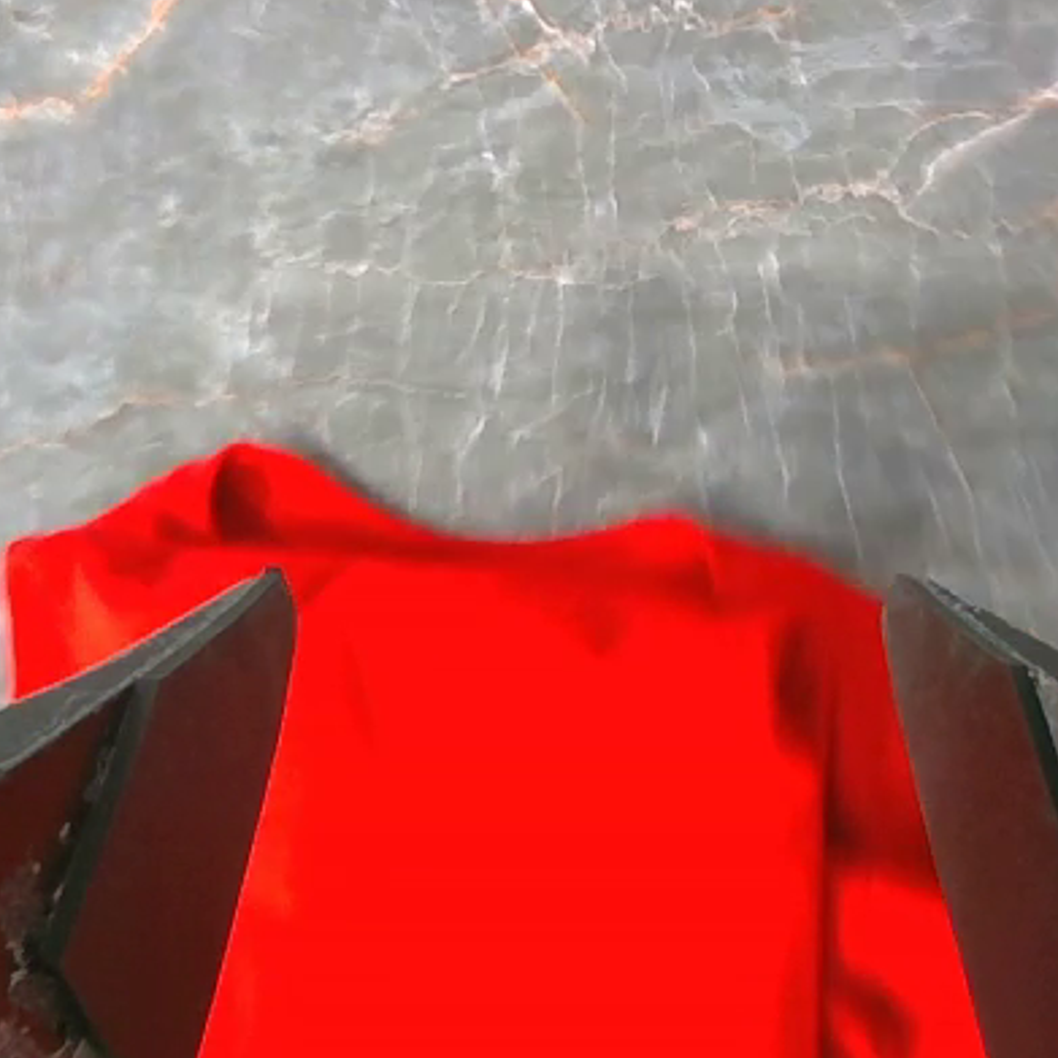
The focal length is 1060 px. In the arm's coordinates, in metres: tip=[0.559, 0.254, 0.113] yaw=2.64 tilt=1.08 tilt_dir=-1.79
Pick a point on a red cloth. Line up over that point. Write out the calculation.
Red cloth: pixel (591, 845)
Going straight down, the gripper lands at: (766, 604)
Gap right in the picture ≈ -0.044 m
Gap up in the picture ≈ -0.053 m
Picture right, in the arm's axes = (cos(yaw), sin(yaw)) = (cos(2.64), sin(2.64)) = (-0.877, 0.481)
Picture up, in the arm's axes = (-sin(yaw), cos(yaw)) = (-0.481, -0.877)
Move = gap right * picture right + gap up * picture up = -0.044 * (-0.877, 0.481) + (-0.053) * (-0.481, -0.877) = (0.064, 0.025) m
Goal = tip + move = (0.559, 0.254) + (0.064, 0.025) = (0.623, 0.279) m
Distance to move = sqrt(0.064^2 + 0.025^2) = 0.069 m
Lined up already (within 0.02 m)? 0.069 >= 0.02, so no
